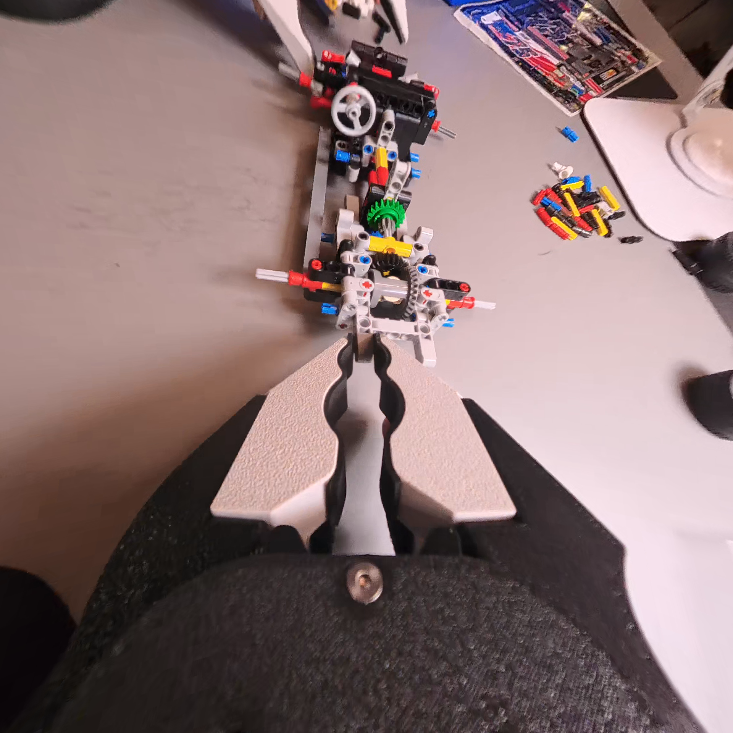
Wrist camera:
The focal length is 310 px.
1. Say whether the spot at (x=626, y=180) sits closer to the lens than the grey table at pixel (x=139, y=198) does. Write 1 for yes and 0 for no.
0
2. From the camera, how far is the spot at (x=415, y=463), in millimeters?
The camera is 74 mm from the spot at (x=415, y=463).
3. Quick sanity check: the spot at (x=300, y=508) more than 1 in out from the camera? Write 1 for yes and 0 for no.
1
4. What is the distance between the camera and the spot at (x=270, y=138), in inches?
8.6 in from the camera.
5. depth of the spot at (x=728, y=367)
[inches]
Around 8.6 in.
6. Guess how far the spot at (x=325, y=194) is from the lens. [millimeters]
Estimated at 199 mm.
